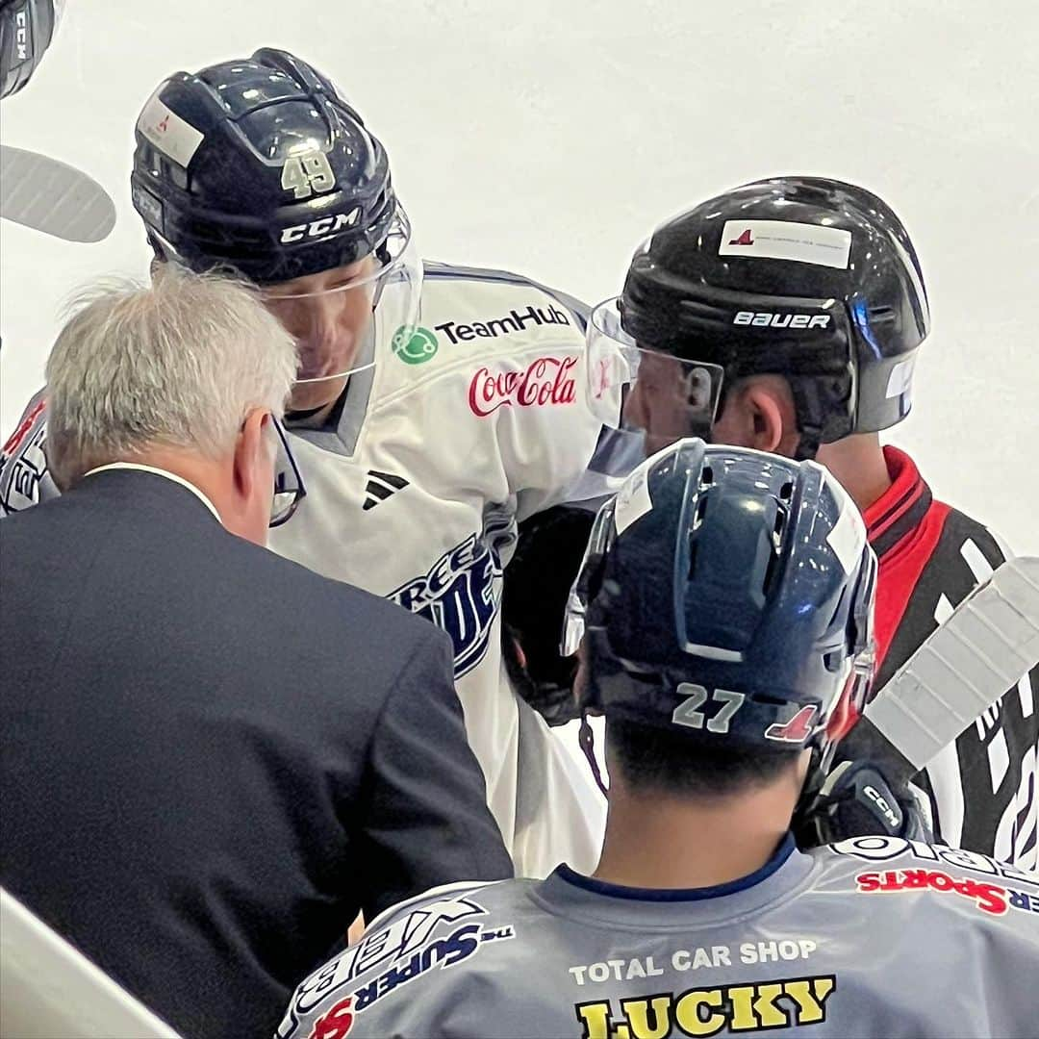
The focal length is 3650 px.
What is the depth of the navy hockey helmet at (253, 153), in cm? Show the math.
Edge pixels: (130, 174), (391, 174)
Real size ≈ 23.8 cm
Size in pixels = 391 - 130 = 261 px
Distance from the camera = focal length * real size / size in pixels = 3650 * 23.8 / 261 = 332.8 cm
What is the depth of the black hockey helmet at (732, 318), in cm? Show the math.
Edge pixels: (592, 316), (929, 316)
Real size ≈ 29.4 cm
Size in pixels = 929 - 592 = 337 px
Distance from the camera = focal length * real size / size in pixels = 3650 * 29.4 / 337 = 318.4 cm
